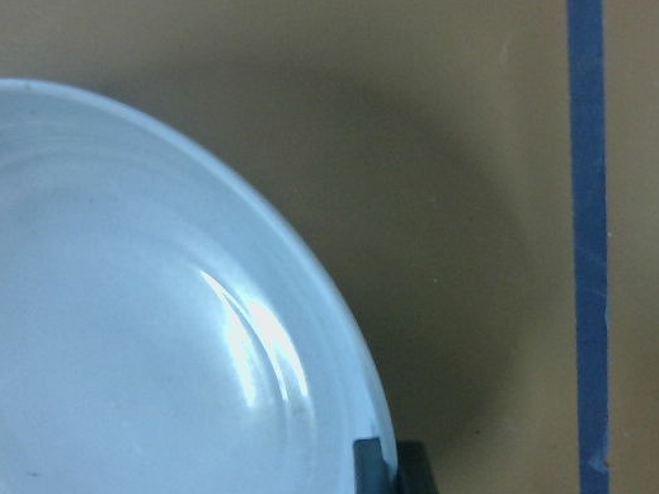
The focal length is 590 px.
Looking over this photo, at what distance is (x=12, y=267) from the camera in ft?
0.62

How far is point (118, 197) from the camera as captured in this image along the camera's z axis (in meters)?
0.18

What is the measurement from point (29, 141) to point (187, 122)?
4.7 centimetres

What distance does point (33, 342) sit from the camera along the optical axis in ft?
0.64

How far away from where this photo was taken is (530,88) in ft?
0.57

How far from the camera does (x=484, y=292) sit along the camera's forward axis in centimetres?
19.1

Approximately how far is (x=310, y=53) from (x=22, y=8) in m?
0.10

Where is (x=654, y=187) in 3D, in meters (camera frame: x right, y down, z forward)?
(0.098, -0.018, 0.175)

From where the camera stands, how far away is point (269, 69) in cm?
18.8

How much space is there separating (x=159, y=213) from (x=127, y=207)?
0.40 inches

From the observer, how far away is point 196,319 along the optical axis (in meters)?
0.18

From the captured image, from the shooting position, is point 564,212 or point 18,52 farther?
point 18,52

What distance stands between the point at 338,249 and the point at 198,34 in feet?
0.27

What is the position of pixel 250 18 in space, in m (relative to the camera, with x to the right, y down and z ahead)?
(-0.024, -0.071, 0.185)

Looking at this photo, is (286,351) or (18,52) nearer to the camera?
(286,351)

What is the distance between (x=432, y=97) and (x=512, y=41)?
1.09 inches

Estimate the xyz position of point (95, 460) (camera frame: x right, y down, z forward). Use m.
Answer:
(-0.079, 0.072, 0.199)

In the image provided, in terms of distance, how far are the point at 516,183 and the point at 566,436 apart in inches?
3.52

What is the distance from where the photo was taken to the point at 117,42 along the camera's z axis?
194 millimetres

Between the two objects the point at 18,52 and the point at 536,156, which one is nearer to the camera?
the point at 536,156

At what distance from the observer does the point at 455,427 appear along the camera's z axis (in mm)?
204
